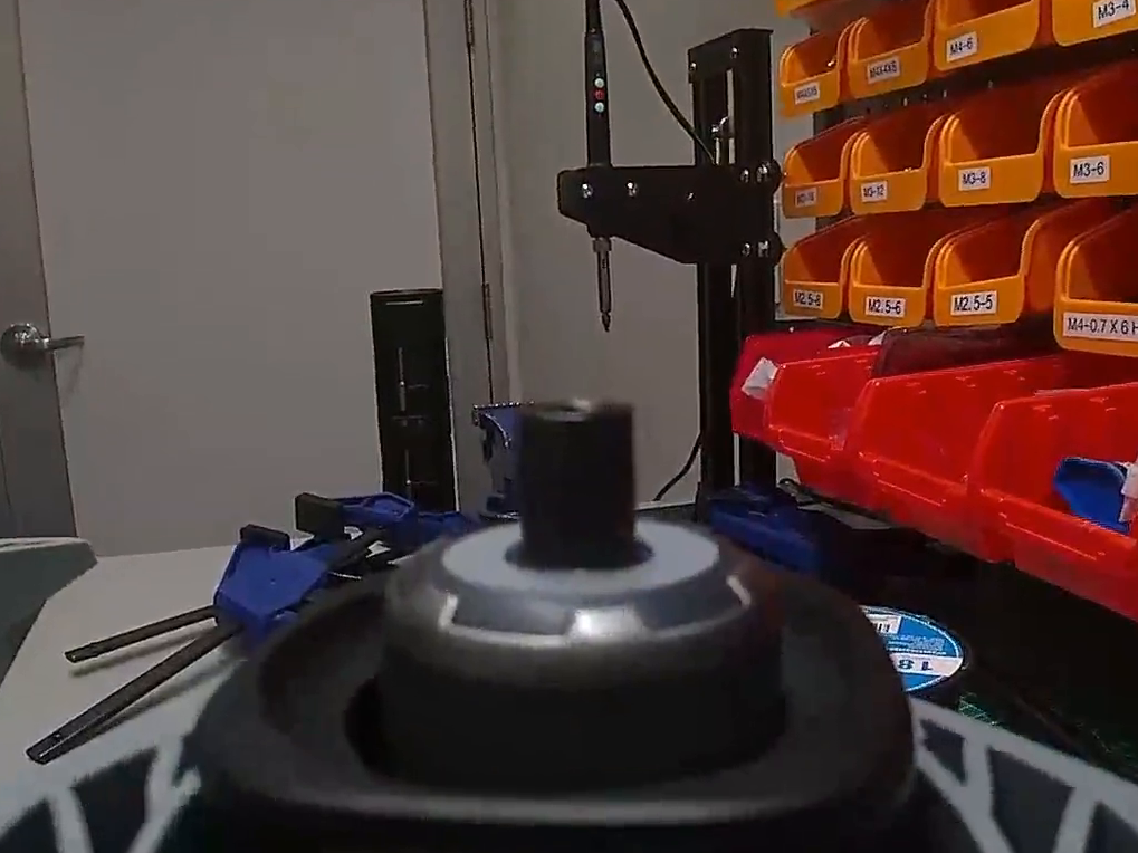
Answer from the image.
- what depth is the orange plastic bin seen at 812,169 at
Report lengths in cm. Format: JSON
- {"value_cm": 81.6}
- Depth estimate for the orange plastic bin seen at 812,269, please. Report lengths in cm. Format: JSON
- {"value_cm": 81.8}
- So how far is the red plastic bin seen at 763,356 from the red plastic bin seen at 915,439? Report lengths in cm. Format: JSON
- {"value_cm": 20.0}
